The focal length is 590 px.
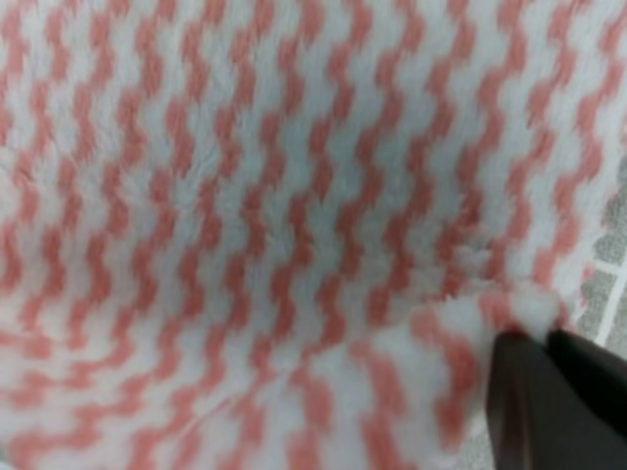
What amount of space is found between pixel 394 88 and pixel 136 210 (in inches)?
3.02

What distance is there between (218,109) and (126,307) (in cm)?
6.1

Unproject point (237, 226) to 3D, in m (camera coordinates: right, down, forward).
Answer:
(-0.018, -0.007, 0.162)

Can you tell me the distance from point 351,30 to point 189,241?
2.81 inches

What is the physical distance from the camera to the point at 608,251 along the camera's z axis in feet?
0.543

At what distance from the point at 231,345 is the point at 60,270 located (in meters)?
0.053

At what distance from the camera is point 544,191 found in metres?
0.155

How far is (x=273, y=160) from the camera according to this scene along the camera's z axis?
0.161m

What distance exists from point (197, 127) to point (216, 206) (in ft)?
0.071

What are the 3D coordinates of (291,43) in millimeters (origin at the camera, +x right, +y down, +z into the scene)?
(-3, -56, 161)

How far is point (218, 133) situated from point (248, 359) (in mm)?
62

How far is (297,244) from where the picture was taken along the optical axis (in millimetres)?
161

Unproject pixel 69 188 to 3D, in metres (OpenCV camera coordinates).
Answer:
(-0.065, -0.018, 0.166)

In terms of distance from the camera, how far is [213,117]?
0.161m

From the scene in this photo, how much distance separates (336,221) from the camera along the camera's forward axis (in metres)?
0.161

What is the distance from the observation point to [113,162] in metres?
0.164

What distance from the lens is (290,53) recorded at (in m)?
0.161

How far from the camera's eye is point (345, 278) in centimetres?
16.0
